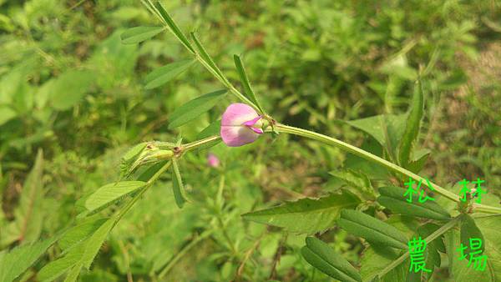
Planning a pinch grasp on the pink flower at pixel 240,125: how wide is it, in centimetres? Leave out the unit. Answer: 1.4
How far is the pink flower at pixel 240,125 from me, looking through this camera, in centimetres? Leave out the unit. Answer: 22.1
